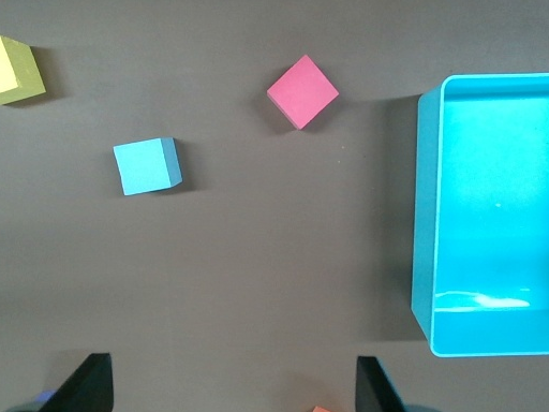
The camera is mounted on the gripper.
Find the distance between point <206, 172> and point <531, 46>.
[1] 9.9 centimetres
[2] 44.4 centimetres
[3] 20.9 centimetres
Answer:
2
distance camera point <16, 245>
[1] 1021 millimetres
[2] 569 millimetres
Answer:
2
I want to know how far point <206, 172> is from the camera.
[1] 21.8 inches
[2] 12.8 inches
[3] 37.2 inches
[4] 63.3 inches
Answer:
1
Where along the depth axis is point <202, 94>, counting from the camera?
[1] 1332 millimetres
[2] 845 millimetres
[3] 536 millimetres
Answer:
3
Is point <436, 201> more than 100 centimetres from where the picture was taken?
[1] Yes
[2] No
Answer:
2
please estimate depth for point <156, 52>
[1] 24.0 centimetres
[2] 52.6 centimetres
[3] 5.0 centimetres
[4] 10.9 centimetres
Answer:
2
